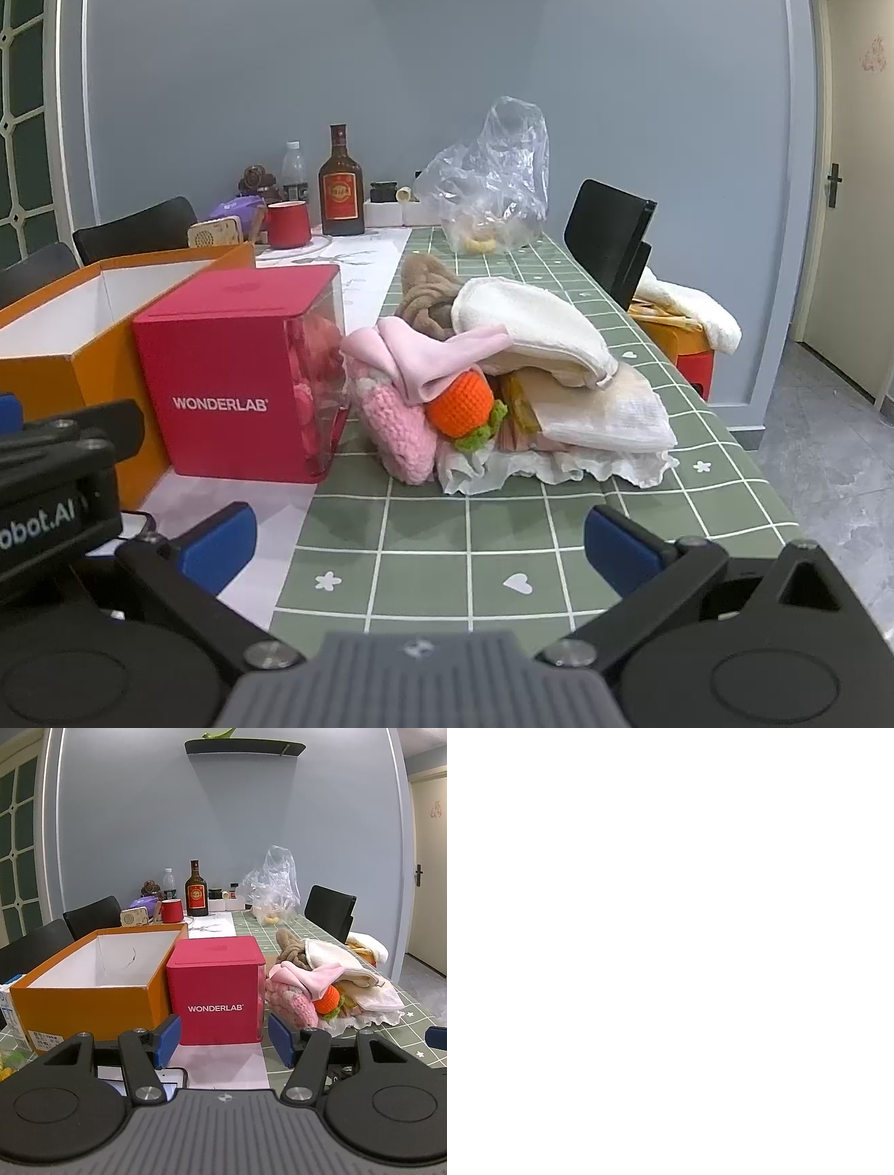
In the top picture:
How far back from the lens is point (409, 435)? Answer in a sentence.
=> The distance from the camera to point (409, 435) is 29.6 cm.
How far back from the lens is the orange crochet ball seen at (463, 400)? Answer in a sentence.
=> The distance from the camera to the orange crochet ball seen at (463, 400) is 31.2 cm.
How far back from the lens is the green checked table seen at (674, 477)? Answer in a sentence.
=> The distance from the camera to the green checked table seen at (674, 477) is 33.6 cm.
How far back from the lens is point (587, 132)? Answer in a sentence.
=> The distance from the camera to point (587, 132) is 121.8 cm.
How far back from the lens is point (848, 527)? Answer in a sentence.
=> The distance from the camera to point (848, 527) is 119.0 cm.
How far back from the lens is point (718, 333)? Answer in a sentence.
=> The distance from the camera to point (718, 333) is 112.2 cm.
